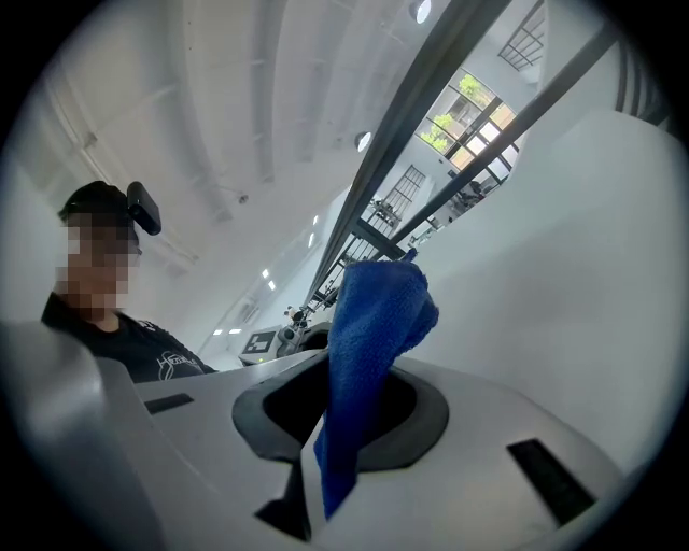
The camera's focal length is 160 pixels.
> Can you tell how far the point at 278,341 is from the camera? [meters]
Approximately 0.26 meters.
> depth of the point at 350,207
[meters]
Approximately 0.61 meters.
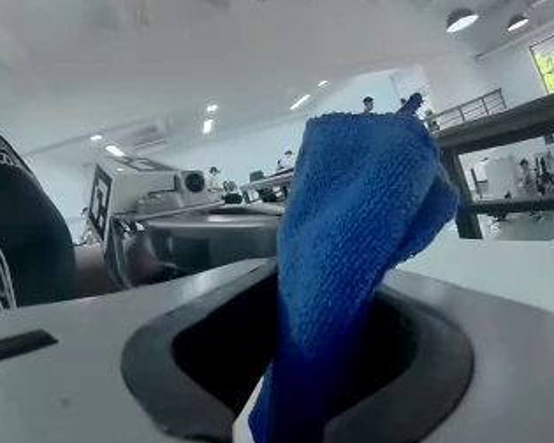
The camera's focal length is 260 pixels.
> Can you tell how far the point at 60,123 is from the camera? [meters]
Approximately 3.00 meters.
> depth of the point at 139,90
[meters]
Approximately 3.20 meters.
